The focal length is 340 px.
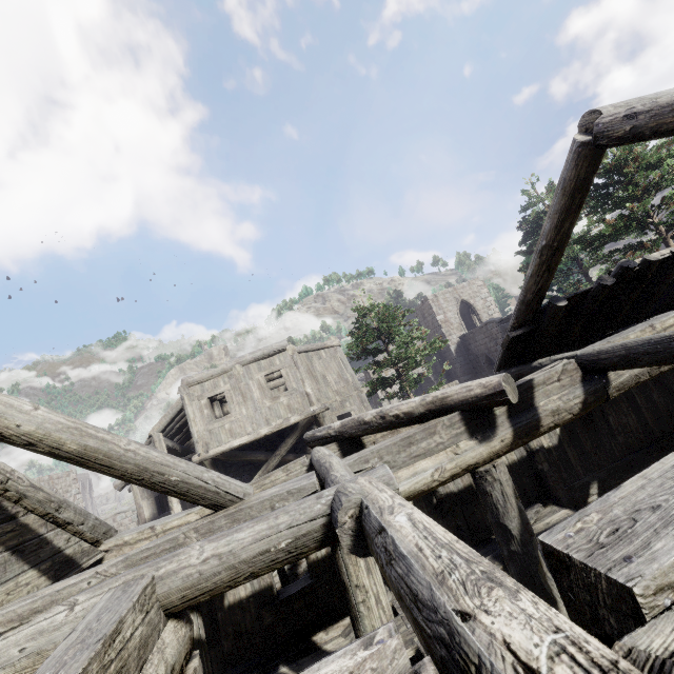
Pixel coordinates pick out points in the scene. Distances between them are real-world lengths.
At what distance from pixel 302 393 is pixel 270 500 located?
9.14 meters

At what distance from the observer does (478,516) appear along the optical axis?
7.34 m

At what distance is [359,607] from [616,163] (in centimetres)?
1643

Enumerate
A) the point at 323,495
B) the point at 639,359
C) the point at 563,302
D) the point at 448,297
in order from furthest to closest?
the point at 448,297 → the point at 563,302 → the point at 639,359 → the point at 323,495

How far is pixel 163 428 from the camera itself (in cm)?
1489

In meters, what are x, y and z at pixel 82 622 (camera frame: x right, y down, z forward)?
(-1.76, 1.98, 2.33)

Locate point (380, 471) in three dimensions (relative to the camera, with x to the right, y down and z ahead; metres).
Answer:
(0.42, 1.28, 3.21)

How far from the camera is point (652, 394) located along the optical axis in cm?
846

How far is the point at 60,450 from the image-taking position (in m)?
3.73

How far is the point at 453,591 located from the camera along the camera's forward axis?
1.14 m

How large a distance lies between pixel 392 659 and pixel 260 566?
220 cm

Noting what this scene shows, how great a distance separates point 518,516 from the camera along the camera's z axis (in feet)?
15.8

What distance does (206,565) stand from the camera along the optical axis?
281cm

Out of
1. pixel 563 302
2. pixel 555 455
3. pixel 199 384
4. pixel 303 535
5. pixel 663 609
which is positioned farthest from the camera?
pixel 199 384

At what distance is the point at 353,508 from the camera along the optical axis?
258cm

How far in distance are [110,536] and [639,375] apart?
386 inches

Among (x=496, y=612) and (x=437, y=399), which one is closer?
(x=496, y=612)

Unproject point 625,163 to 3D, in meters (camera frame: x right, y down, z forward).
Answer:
(10.78, -6.49, 12.62)

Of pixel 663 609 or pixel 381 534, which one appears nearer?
pixel 663 609

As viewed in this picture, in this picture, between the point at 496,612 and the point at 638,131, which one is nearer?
the point at 496,612

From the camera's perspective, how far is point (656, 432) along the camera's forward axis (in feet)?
27.2

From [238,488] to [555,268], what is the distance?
6.32 m

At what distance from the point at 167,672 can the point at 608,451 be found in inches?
375
